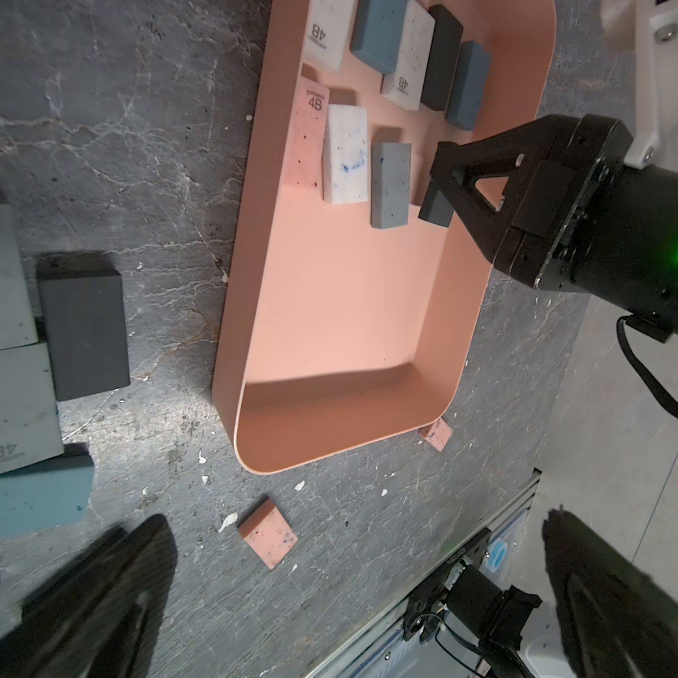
**Question:** side-to-side offset of the pink eraser located at (311, 92) from fingertips
Use centimeters. A rough figure will do.
**Answer:** 2 to the left

**Question:** how far is the blue eraser located at (36, 498) in front of gripper along the direction its pointing
Use centimeters. A rough figure will do. Leave out the unit.
**Answer:** 4

**Question:** can u tell if the blue eraser located at (36, 498) is left or right of gripper
**Answer:** left

